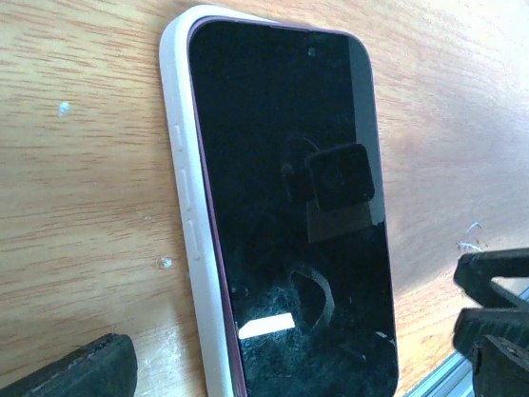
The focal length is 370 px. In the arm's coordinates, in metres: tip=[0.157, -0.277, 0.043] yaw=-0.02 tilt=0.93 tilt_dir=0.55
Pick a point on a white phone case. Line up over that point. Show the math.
White phone case: at (174, 40)
Spot straight below the gripper: (243, 337)
Error right in the image: about -0.022 m
Error up in the image: about 0.082 m
Image right, in the arm's axes = (cos(yaw), sin(yaw)) = (cos(-0.02), sin(-0.02)) = (1.000, -0.020)
Image up, in the arm's axes = (-sin(yaw), cos(yaw)) = (0.020, 1.000)
Move = error right * image right + error up * image up = -0.022 * (1.000, -0.020) + 0.082 * (0.020, 1.000) = (-0.020, 0.082) m
Goal = tip + move = (0.157, -0.277) + (-0.020, 0.082) = (0.137, -0.195) m
Distance to move = sqrt((-0.020)^2 + 0.082^2) = 0.084 m
Lined up before moving (within 0.02 m)? 0.084 >= 0.02, so no
